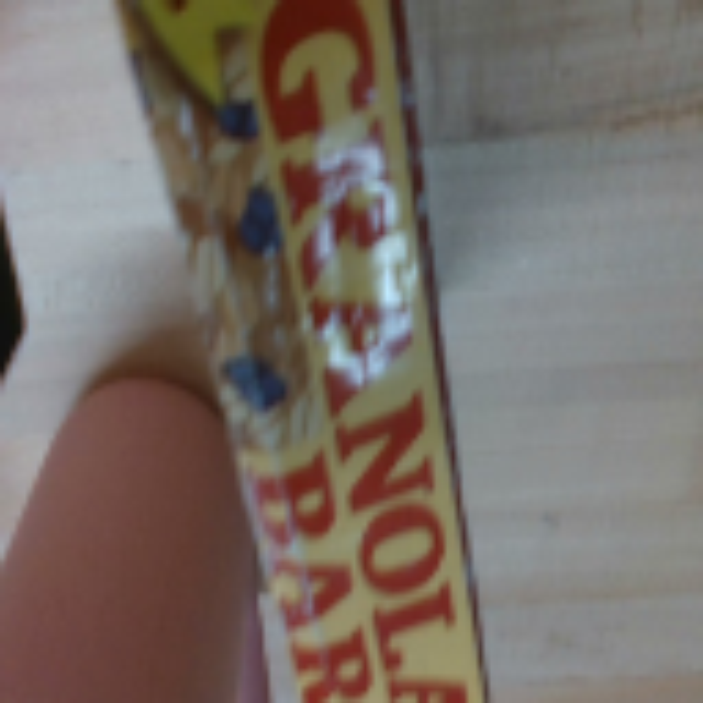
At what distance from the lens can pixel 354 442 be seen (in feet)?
0.33

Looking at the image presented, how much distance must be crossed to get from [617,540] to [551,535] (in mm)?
25

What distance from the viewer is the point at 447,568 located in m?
0.11

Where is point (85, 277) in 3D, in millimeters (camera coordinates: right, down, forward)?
(-84, -17, 214)

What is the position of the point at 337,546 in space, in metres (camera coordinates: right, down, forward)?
(-0.002, 0.023, 0.106)

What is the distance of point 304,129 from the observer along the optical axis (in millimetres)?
86

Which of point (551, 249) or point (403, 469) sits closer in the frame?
point (403, 469)

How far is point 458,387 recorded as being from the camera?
228 millimetres

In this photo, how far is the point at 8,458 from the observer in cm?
23.9

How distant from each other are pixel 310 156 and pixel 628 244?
0.15 metres

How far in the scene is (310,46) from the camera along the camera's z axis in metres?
0.08

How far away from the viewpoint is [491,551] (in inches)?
10.06

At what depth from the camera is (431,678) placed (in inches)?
4.60

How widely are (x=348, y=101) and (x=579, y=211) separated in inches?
5.40

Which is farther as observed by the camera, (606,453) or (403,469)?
(606,453)

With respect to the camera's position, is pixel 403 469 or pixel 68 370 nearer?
pixel 403 469

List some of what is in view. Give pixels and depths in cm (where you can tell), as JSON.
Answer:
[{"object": "pink mug", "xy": [123, 551]}, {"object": "package", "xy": [343, 359], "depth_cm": 9.6}]

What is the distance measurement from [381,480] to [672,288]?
0.15m
